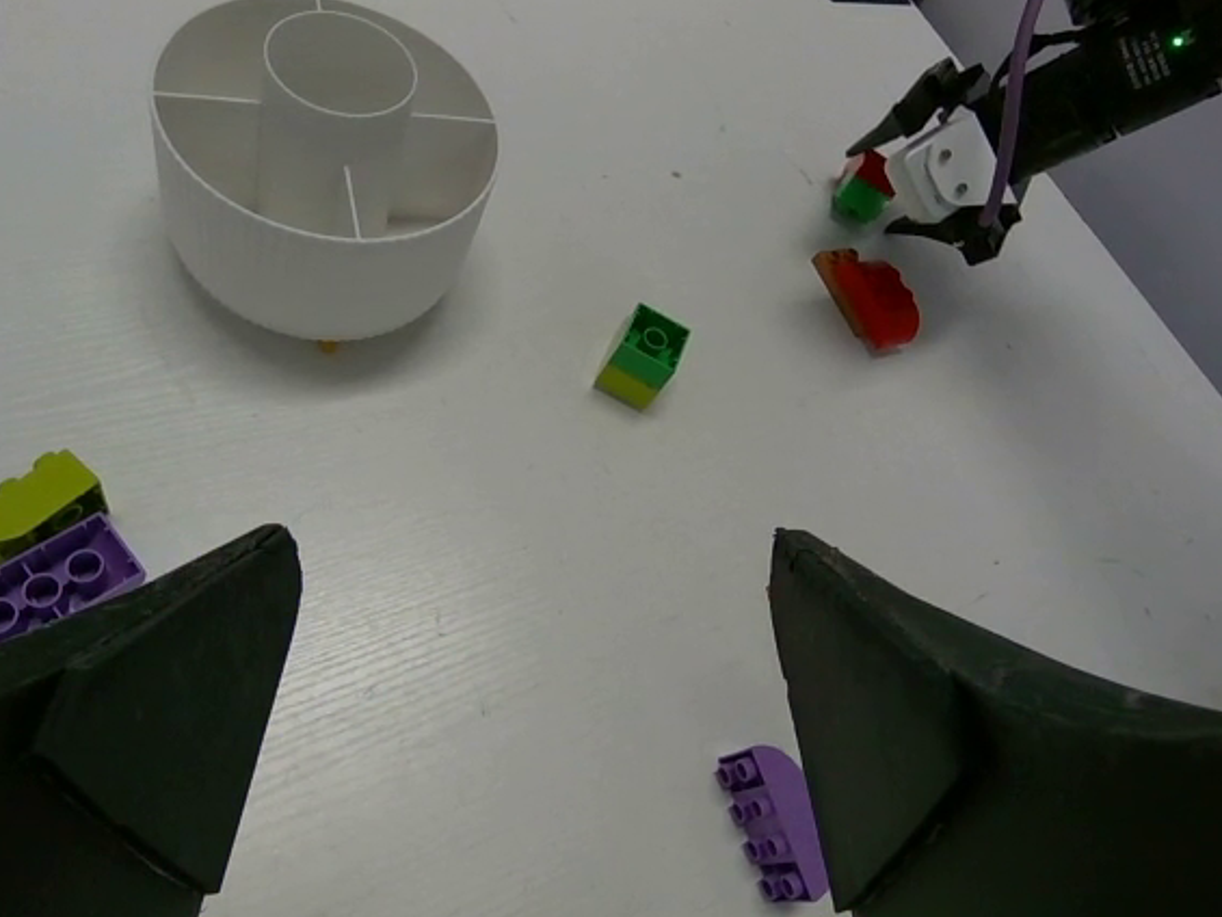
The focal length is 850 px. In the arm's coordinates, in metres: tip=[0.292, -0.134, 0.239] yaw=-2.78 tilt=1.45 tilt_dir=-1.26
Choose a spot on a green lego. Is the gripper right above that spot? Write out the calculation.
Green lego: pixel (31, 507)
Going straight down, the gripper lands at: (353, 781)
Gap right in the image ≈ -0.135 m
Gap up in the image ≈ 0.082 m
Image right, in the arm's axes = (cos(yaw), sin(yaw)) = (cos(-2.78), sin(-2.78)) = (-0.935, -0.354)
Image up, in the arm's axes = (-sin(yaw), cos(yaw)) = (0.354, -0.935)
Move = gap right * image right + gap up * image up = -0.135 * (-0.935, -0.354) + 0.082 * (0.354, -0.935) = (0.155, -0.029) m
Goal = tip + move = (0.292, -0.134) + (0.155, -0.029) = (0.447, -0.163) m
Length of the move = sqrt(0.155^2 + (-0.029)^2) = 0.158 m
Lined up (within 0.02 m)? 0.158 >= 0.02, so no
